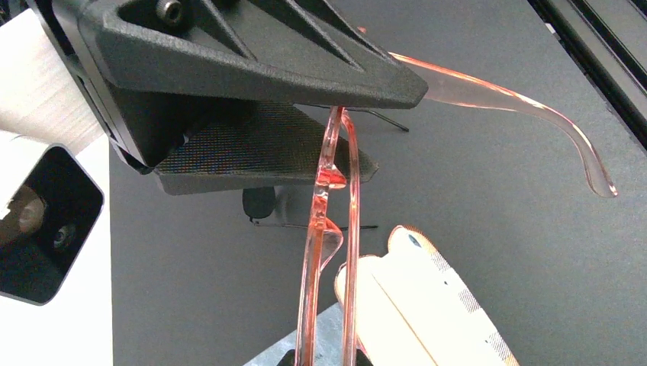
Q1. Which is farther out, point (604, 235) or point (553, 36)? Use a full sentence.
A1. Of the two, point (604, 235) and point (553, 36), the farther is point (553, 36).

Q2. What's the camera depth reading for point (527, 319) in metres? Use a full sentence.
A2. The estimated depth of point (527, 319) from the camera is 0.254 metres.

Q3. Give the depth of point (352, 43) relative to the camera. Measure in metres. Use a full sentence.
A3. The z-distance from the camera to point (352, 43) is 0.109 metres.

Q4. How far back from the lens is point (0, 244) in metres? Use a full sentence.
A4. The camera sees point (0, 244) at a depth of 0.083 metres.

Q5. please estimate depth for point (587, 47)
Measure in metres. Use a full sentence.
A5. The estimated depth of point (587, 47) from the camera is 0.272 metres.

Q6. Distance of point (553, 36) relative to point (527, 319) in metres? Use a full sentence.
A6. A string stretched from point (527, 319) to point (553, 36) would measure 0.240 metres.

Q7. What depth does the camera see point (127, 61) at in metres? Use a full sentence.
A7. The estimated depth of point (127, 61) from the camera is 0.082 metres.

